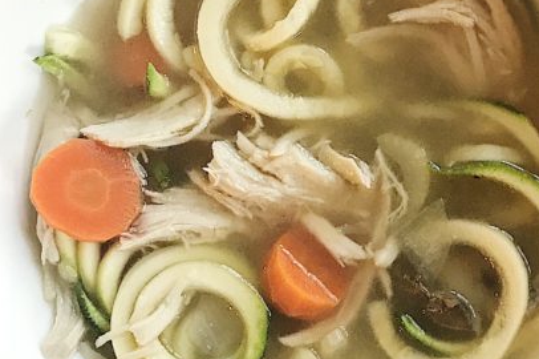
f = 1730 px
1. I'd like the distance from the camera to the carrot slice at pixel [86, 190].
453 millimeters.
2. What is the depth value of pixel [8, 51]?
443 millimeters.
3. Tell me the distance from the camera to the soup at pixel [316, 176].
461 millimeters.
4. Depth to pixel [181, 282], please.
458 millimeters.
